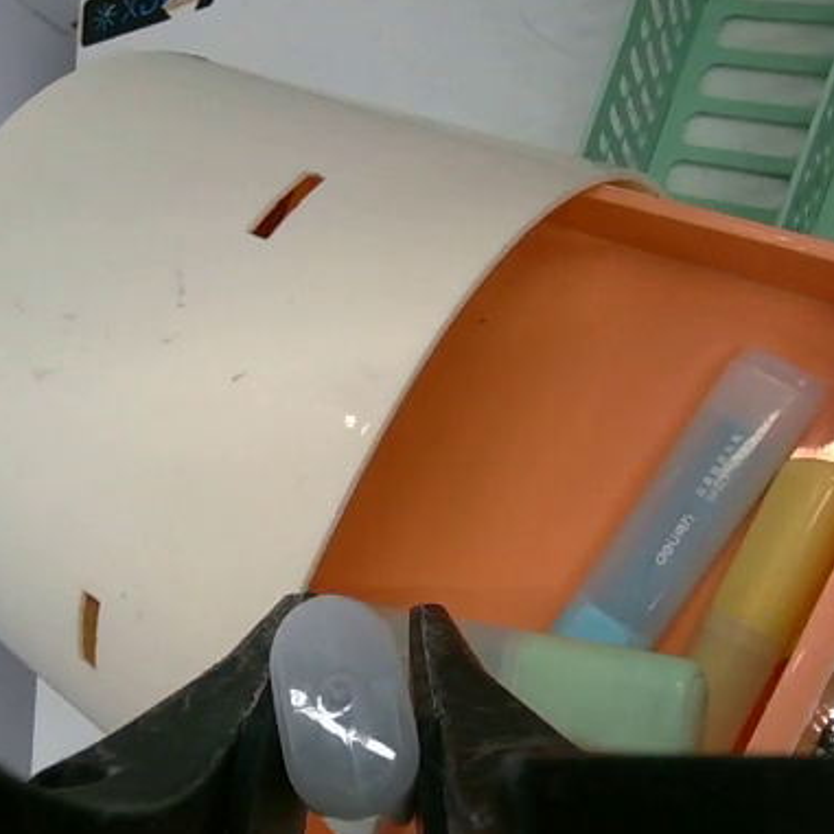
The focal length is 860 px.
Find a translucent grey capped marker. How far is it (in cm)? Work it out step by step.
Location: (338, 716)
Opposite edges: (279, 728), (413, 707)
Size in pixels = √((413 − 279)² + (728 − 707)²) = 136 px
Physical size ≈ 1.6 cm
Depth = focal length × physical size / size in pixels = 860 × 1.6 / 136 = 10.1 cm
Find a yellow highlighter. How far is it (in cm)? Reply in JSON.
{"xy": [786, 548], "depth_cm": 18.5}
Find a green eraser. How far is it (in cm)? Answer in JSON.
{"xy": [600, 686], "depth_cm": 18.1}
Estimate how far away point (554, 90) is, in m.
0.434
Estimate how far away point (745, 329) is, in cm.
21.2
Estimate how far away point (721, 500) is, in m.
0.202
